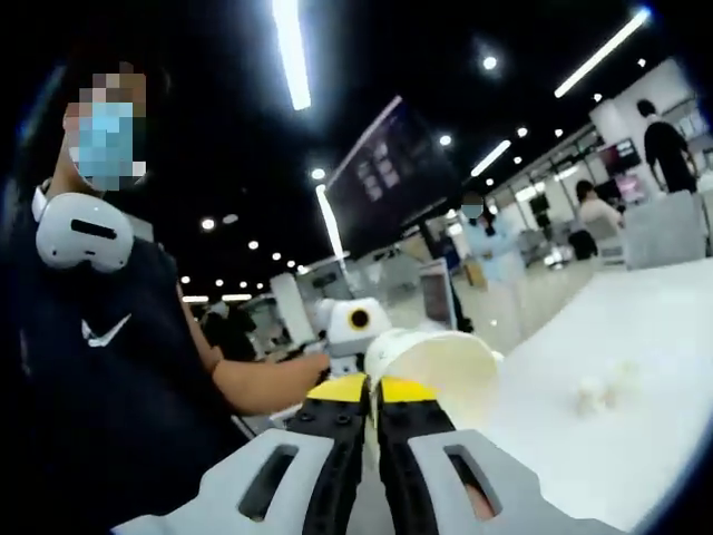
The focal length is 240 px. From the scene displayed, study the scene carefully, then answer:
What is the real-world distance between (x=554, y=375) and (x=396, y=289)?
19.238ft

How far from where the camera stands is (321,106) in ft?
6.096

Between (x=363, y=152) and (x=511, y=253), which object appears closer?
(x=363, y=152)

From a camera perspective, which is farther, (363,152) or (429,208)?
(363,152)

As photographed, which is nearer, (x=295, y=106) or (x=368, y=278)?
(x=295, y=106)

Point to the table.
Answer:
[646,368]

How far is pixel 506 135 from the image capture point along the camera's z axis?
3299 millimetres

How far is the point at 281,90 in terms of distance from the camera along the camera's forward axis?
1.465 metres

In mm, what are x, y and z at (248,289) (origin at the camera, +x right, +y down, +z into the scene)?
(-3525, 546, 6383)

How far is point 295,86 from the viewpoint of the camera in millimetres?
1199

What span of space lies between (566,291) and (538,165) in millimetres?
3280

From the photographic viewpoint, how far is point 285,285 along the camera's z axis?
619.7 cm

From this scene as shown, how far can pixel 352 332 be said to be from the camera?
263 millimetres

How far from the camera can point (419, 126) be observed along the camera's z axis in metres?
0.532

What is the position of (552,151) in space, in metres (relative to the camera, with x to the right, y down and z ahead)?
(4.212, -2.743, 3.648)

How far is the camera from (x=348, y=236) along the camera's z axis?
0.976 m

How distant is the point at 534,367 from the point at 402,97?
0.856m

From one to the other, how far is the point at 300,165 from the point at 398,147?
7.969ft
